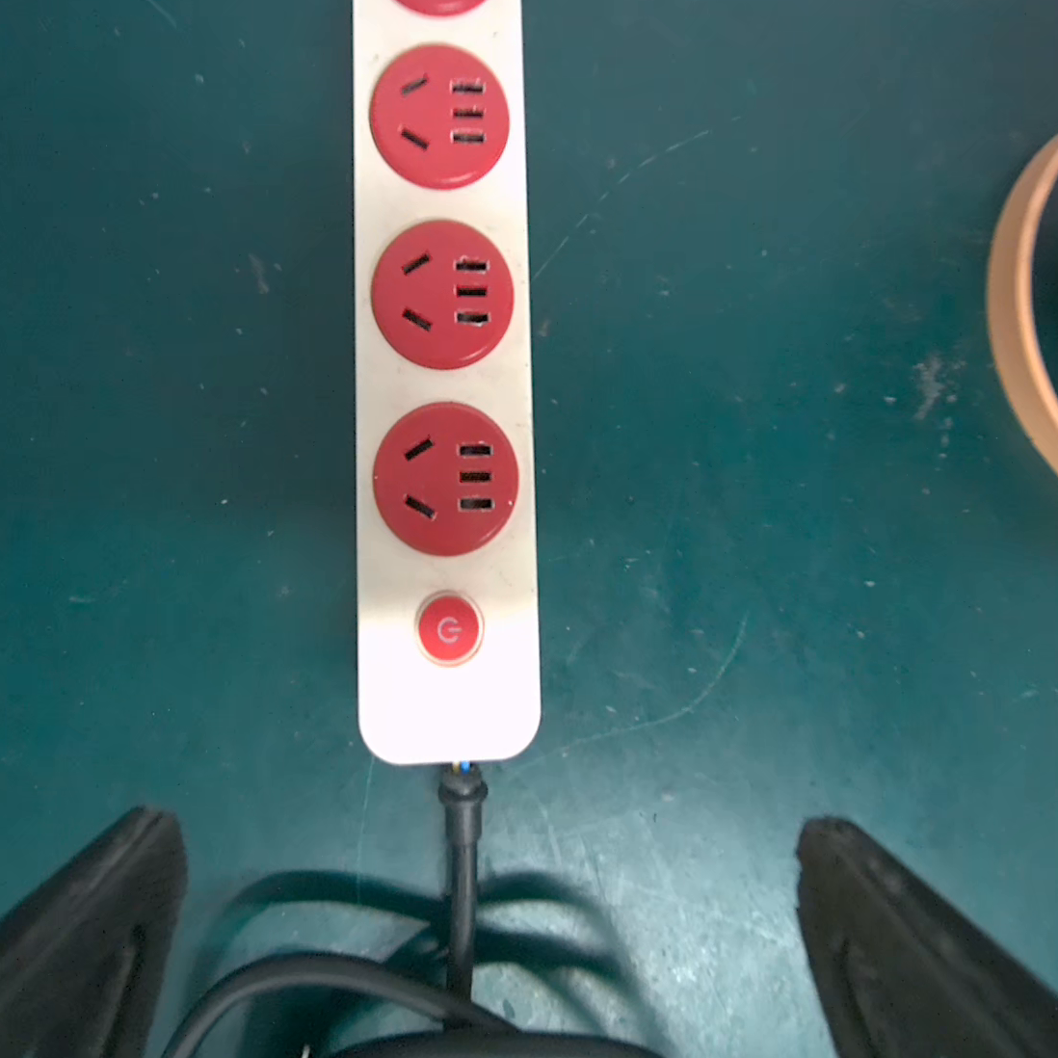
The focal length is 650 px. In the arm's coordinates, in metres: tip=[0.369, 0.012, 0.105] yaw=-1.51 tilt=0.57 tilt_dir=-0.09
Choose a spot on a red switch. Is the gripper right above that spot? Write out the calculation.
Red switch: at (452, 620)
Going straight down, the gripper lands at: (467, 731)
Offset right in the picture ≈ -0.003 m
Offset up in the picture ≈ 0.026 m
Picture right, in the arm's axes = (cos(yaw), sin(yaw)) = (cos(-1.51), sin(-1.51)) = (0.061, -0.998)
Picture up, in the arm's axes = (-sin(yaw), cos(yaw)) = (0.998, 0.061)
Move = offset right · picture right + offset up · picture up = -0.003 · (0.061, -0.998) + 0.026 · (0.998, 0.061) = (0.026, 0.005) m
Goal = tip + move = (0.369, 0.012) + (0.026, 0.005) = (0.395, 0.017) m
Length of the move = √(0.026² + 0.005²) = 0.026 m
Lined up (within 0.02 m)? 0.026 ≥ 0.02, so no
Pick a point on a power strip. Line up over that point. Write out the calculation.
Power strip: at (438, 62)
Going straight down, the gripper lands at: (467, 731)
Offset right in the picture ≈ -0.007 m
Offset up in the picture ≈ 0.157 m
Picture right, in the arm's axes = (cos(yaw), sin(yaw)) = (cos(-1.51), sin(-1.51)) = (0.061, -0.998)
Picture up, in the arm's axes = (-sin(yaw), cos(yaw)) = (0.998, 0.061)
Move = offset right · picture right + offset up · picture up = -0.007 · (0.061, -0.998) + 0.157 · (0.998, 0.061) = (0.156, 0.017) m
Goal = tip + move = (0.369, 0.012) + (0.156, 0.017) = (0.525, 0.029) m
Length of the move = √(0.156² + 0.017²) = 0.157 m
Already lined up (within 0.02 m)? 0.157 ≥ 0.02, so no
